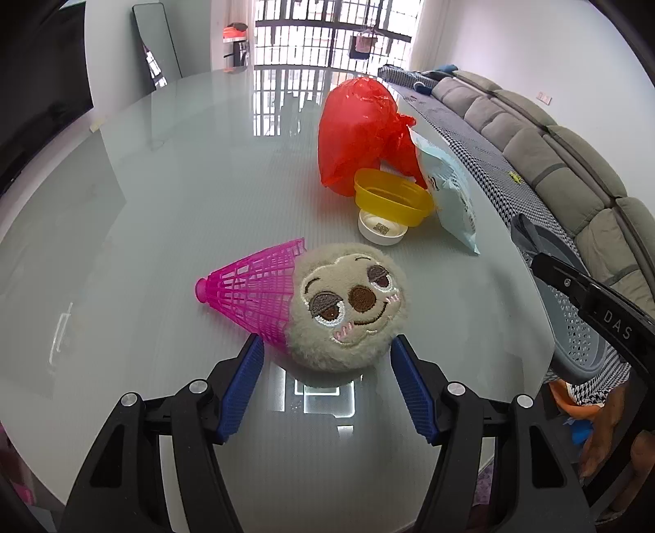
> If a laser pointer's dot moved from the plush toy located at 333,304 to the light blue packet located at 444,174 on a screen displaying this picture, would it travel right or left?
right
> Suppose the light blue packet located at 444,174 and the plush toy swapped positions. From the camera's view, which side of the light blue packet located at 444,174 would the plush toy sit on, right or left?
right
